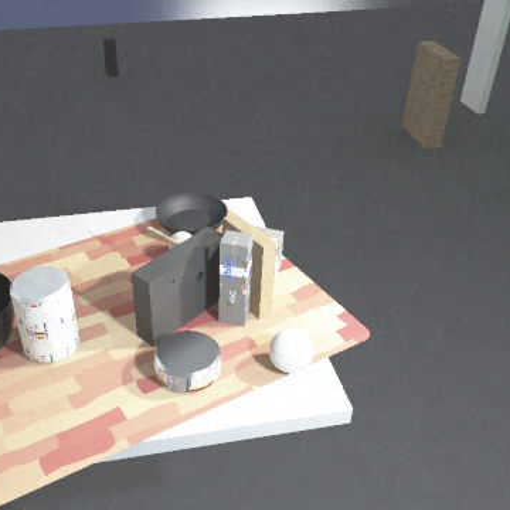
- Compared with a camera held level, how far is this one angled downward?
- 36°
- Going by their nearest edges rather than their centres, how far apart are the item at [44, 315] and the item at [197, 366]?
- 0.11 m
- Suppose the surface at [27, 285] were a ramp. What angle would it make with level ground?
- 0°
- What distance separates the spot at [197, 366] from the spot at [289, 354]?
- 0.11 m
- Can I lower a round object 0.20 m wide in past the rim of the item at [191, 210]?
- No
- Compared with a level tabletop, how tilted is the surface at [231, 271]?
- 90°
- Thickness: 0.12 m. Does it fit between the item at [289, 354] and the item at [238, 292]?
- No
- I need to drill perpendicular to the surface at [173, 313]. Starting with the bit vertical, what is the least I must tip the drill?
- 90°
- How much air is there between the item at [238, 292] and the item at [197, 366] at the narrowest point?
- 0.06 m
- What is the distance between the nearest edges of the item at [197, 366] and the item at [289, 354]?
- 0.06 m
